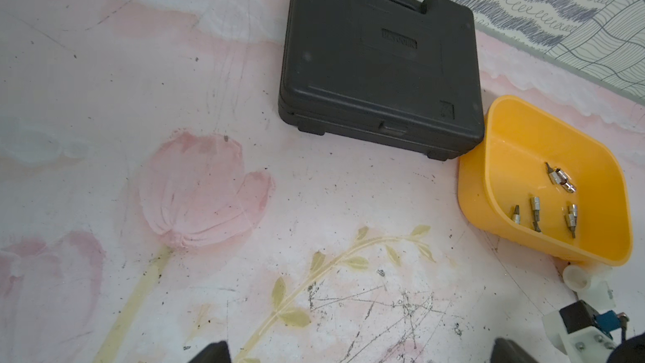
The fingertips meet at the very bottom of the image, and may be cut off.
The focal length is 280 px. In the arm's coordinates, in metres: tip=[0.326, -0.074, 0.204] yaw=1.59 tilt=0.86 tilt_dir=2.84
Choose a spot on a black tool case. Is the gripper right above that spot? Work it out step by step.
Black tool case: at (380, 74)
Going straight down, the gripper lands at: (294, 324)
Offset right in the picture ≈ 0.062 m
Offset up in the picture ≈ 0.223 m
Picture right, in the arm's axes = (cos(yaw), sin(yaw)) = (cos(1.59), sin(1.59)) = (-0.019, 1.000)
Picture up, in the arm's axes = (-sin(yaw), cos(yaw)) = (-1.000, -0.019)
Move = offset right · picture right + offset up · picture up = 0.062 · (-0.019, 1.000) + 0.223 · (-1.000, -0.019) = (-0.224, 0.058) m
New position = tip + move = (0.326, -0.074) + (-0.224, 0.058) = (0.102, -0.016) m
Length of the move = √((-0.224)² + 0.058²) = 0.231 m
Lined up (within 0.02 m)? 0.231 ≥ 0.02, so no
